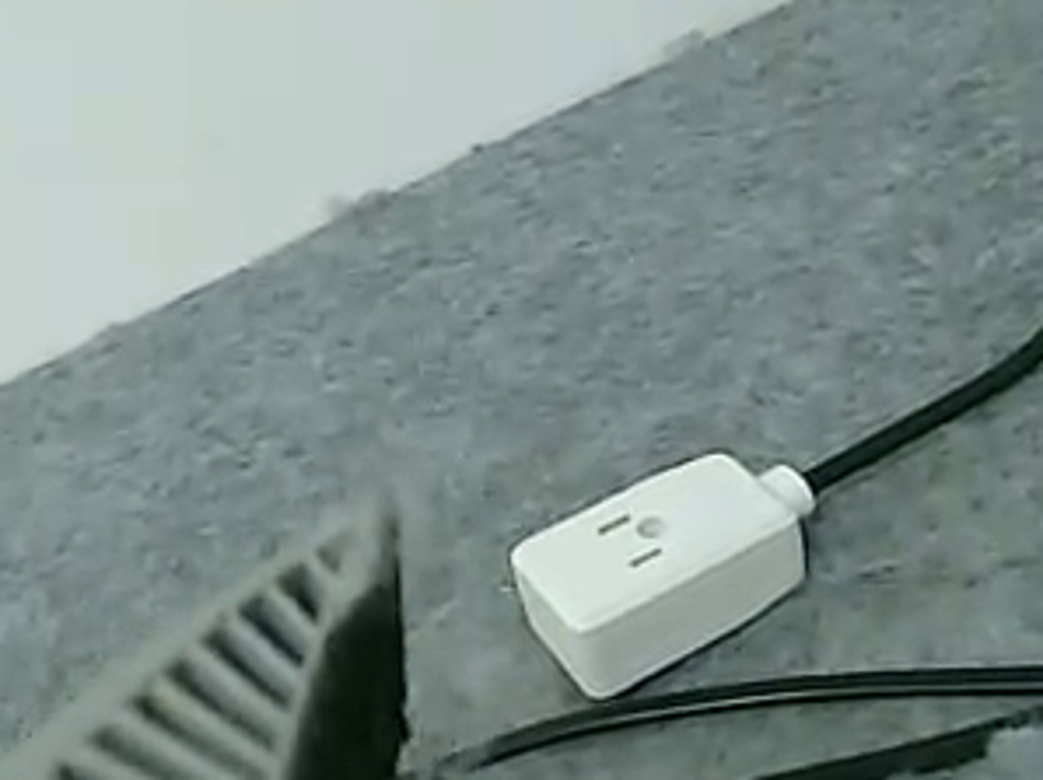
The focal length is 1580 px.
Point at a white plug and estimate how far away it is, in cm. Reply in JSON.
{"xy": [652, 575], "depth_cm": 29.1}
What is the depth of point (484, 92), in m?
0.50
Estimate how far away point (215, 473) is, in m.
0.40
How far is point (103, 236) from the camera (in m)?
0.47
